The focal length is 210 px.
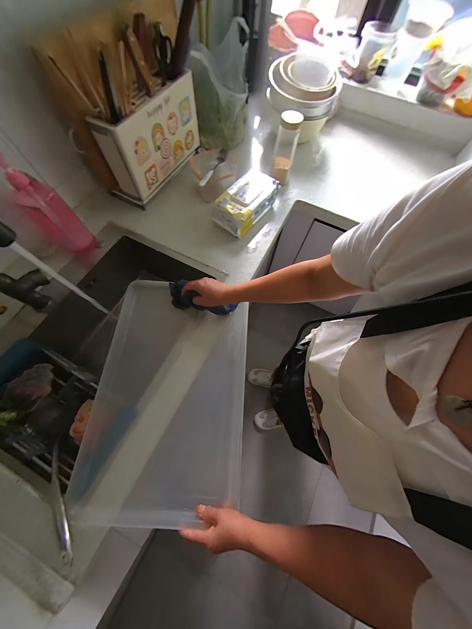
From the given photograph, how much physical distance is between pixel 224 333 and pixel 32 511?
1.854 feet

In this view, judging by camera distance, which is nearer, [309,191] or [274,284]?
[274,284]

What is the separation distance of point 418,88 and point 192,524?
1.623m

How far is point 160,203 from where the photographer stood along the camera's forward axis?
73.2 cm

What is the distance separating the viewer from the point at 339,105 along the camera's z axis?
908mm

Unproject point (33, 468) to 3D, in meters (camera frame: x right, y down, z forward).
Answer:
(-0.436, 0.333, 0.456)

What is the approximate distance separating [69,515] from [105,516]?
70 millimetres

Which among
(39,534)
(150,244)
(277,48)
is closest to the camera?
(39,534)

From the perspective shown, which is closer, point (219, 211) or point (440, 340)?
point (440, 340)

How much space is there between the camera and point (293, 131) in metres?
0.660

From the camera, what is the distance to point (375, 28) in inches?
31.59

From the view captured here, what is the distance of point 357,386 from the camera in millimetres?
237

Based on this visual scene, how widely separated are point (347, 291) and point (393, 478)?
25.1cm

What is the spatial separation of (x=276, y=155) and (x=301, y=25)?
529mm

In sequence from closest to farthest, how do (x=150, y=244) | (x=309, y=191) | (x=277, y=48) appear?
(x=150, y=244) < (x=309, y=191) < (x=277, y=48)

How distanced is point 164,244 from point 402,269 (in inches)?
25.34

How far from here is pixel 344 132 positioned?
95.2 centimetres

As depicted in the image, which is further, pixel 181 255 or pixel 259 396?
pixel 259 396

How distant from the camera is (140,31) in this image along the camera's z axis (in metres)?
0.515

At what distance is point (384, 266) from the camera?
0.214m

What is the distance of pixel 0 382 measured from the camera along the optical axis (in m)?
0.534

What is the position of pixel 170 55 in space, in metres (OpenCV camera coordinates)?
(-0.184, -0.722, 0.590)

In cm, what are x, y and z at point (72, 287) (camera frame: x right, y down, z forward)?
(-36.1, -6.1, 46.7)
